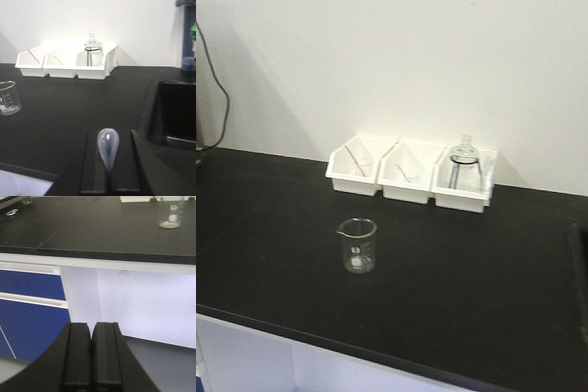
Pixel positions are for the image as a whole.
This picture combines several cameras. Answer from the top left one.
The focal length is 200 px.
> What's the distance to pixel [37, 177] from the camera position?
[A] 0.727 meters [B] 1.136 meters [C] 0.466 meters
C
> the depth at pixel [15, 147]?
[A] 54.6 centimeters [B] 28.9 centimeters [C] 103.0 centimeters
A
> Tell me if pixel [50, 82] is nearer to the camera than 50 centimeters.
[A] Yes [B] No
B
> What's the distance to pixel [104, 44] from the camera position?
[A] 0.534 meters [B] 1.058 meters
B
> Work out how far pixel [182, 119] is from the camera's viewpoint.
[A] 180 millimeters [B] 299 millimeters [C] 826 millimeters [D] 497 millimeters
C
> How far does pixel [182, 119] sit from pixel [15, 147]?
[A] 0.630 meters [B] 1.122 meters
A
